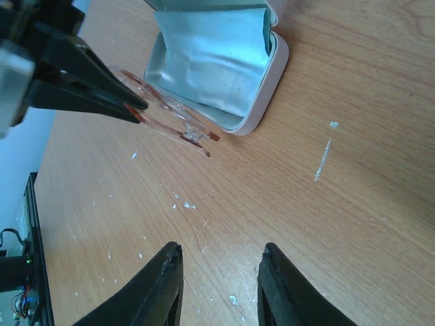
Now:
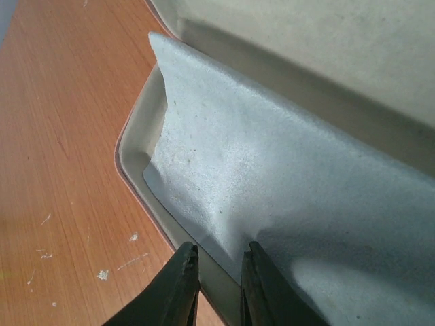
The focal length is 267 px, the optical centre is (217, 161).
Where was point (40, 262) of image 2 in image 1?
[99, 185]
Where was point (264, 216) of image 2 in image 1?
[186, 65]
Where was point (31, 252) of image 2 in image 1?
[93, 186]
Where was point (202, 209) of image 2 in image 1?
[169, 83]
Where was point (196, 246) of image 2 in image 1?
on the gripper
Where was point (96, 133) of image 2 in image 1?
hidden
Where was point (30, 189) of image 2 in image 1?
[89, 154]
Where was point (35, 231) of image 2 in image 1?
[94, 173]
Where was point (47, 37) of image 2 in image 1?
hidden
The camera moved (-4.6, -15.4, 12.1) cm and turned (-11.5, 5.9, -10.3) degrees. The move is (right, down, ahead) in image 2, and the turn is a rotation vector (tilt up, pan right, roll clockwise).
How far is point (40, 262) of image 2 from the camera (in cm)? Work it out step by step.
Same point in image 1: (99, 185)
Lens distortion: small
Corrected for the turn = (99, 185) rotated by (11.5, -5.9, 10.3) degrees = (65, 106)
Disparity in y = 106 − 262 = -156 px
Pixels from centre = 106 − 161 = -55 px
Depth = (focal length × move down − pixels from centre × move ahead) / disparity = (267 × (-15.4) − (-55) × 12.1) / (-156) = (-4111.8 − (-665.5)) / (-156) = -3446.3 / (-156) = 22.1 cm
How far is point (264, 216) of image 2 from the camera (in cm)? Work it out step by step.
Same point in image 1: (186, 65)
Lens distortion: small
Corrected for the turn = (186, 65) rotated by (11.5, -5.9, 10.3) degrees = (178, -10)
Disparity in y = -10 − 216 = -226 px
Pixels from centre = -10 − 161 = -171 px
Depth = (focal length × move down − pixels from centre × move ahead) / disparity = (267 × (-15.4) − (-171) × 12.1) / (-226) = (-4111.8 − (-2069.1)) / (-226) = -2042.7 / (-226) = 9.0 cm
